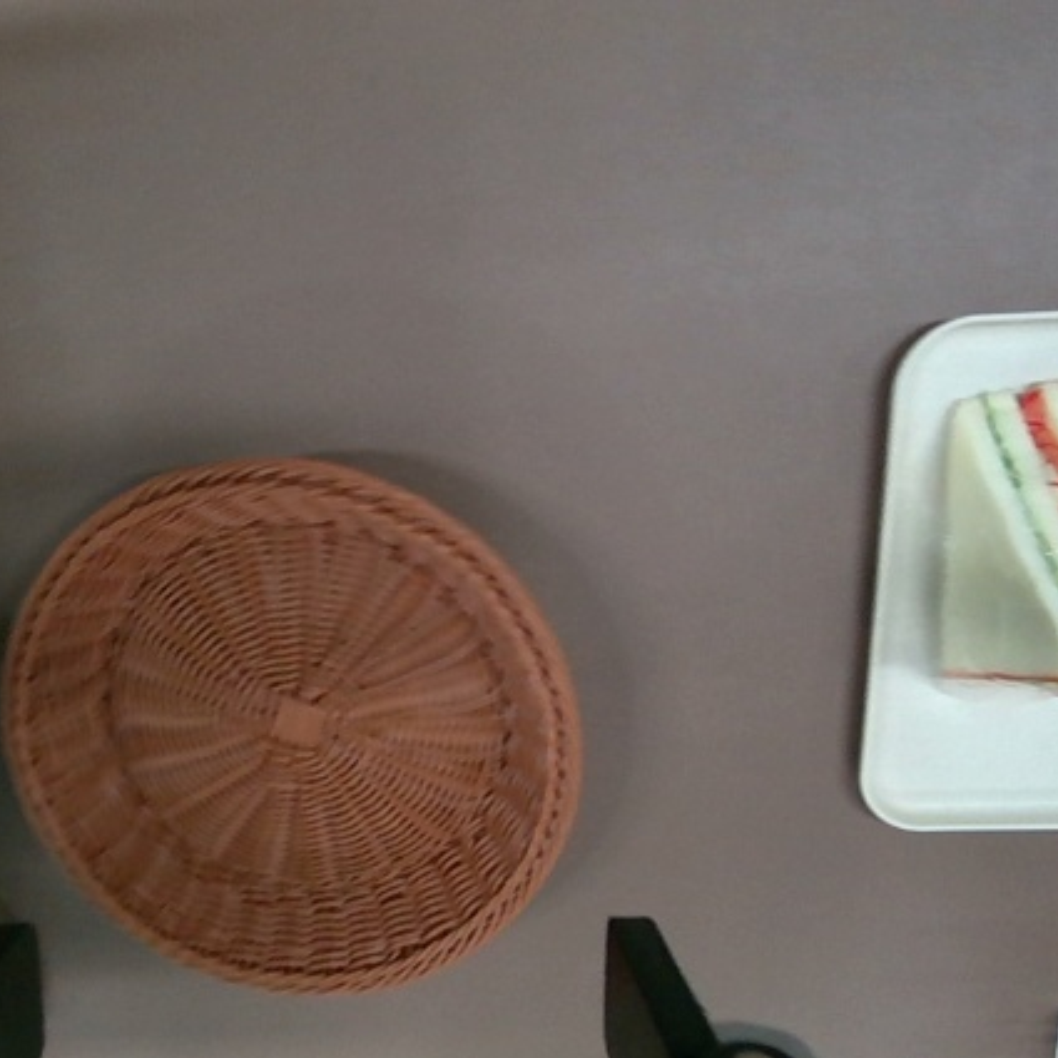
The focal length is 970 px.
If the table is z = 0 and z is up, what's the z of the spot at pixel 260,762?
~1.7 centimetres

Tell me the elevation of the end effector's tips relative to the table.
~34.7 centimetres

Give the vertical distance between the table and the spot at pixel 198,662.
~1.9 centimetres

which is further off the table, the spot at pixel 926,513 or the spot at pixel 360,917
The spot at pixel 360,917

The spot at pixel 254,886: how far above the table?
~1.9 centimetres

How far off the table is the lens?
~48.4 centimetres

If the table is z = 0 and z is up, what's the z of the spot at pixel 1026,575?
~6.9 centimetres

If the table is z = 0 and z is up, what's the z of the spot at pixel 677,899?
~0.0 centimetres

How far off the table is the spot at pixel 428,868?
~2.0 centimetres

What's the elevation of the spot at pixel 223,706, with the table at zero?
~1.7 centimetres

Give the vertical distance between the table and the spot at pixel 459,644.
~1.7 centimetres

